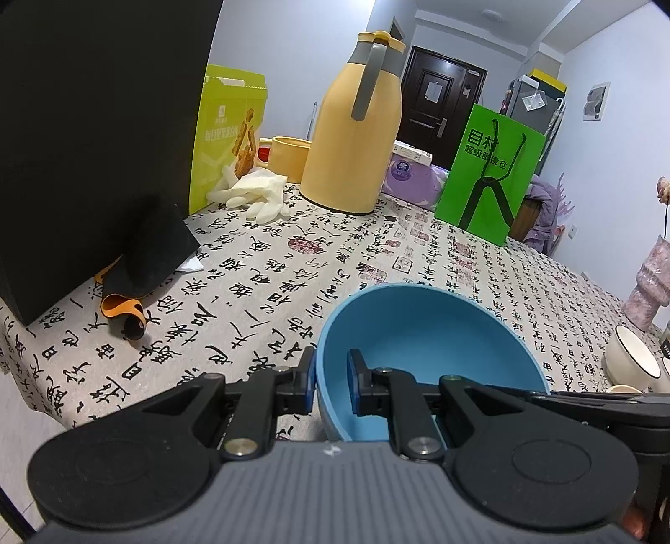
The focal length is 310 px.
The spot at (x=265, y=380) — depth, in mm? Just the number.
Answer: 94
What is the distance between the camera and the spot at (x=365, y=506), in mm? Just the number.
Answer: 43
Is the spot at (x=400, y=268) or the spot at (x=434, y=154) the nearer one?
Answer: spot at (x=400, y=268)
Tell me the distance from the viewpoint to the spot at (x=418, y=34). I need it in mm. Just the number.
Answer: 3704
From this vantage point, how far off is the spot at (x=92, y=263), in mm? Just the number.
Answer: 237
Estimate the distance between the camera and the spot at (x=204, y=291). I need it in mm. Just the number.
Answer: 276
